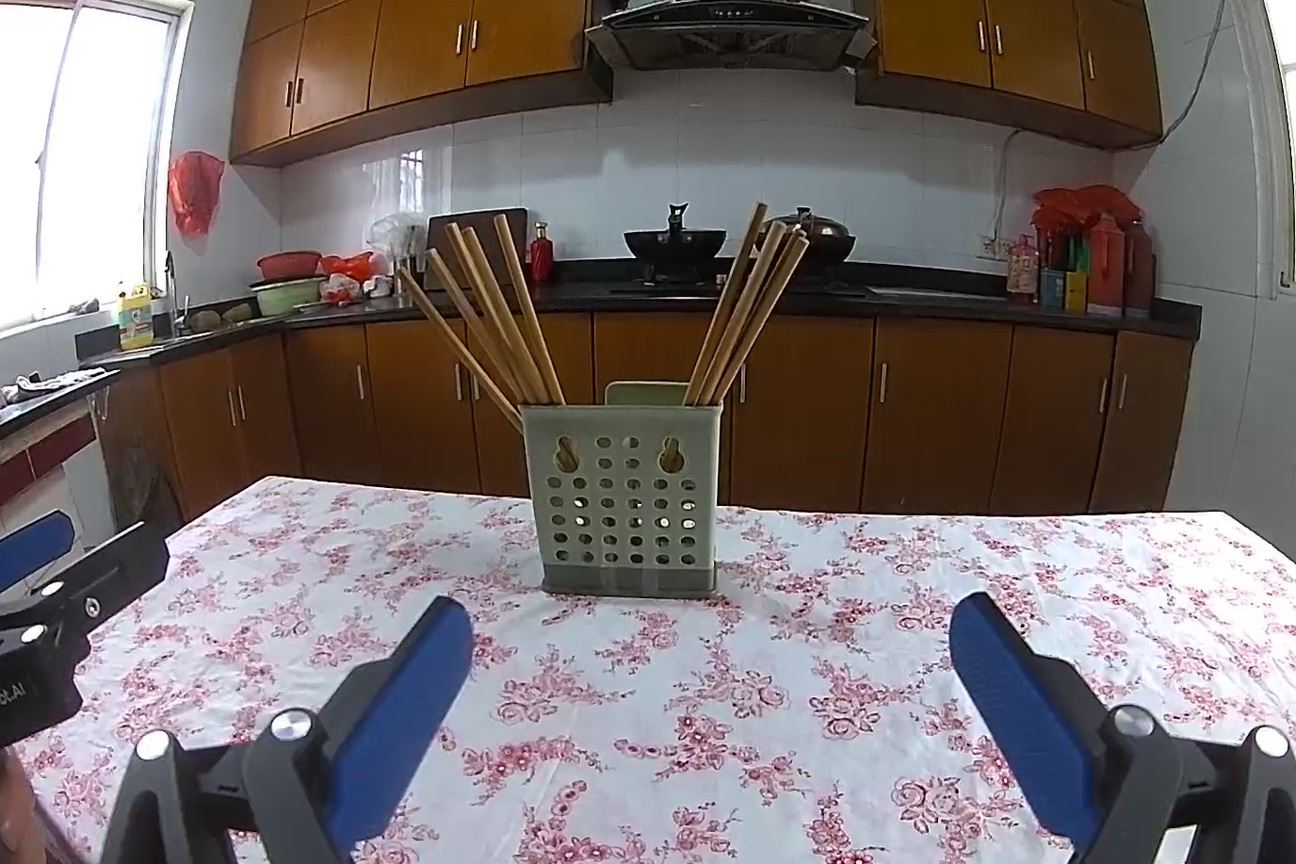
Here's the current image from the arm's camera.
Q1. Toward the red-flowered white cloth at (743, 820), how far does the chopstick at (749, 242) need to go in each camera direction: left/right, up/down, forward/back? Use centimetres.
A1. left 0.6 centimetres, then down 28.3 centimetres, then back 8.7 centimetres

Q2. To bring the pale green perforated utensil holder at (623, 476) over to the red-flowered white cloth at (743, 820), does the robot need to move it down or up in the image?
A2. down

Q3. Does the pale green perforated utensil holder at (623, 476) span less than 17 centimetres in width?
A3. yes

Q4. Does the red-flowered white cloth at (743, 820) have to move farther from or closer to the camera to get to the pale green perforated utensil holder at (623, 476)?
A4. farther

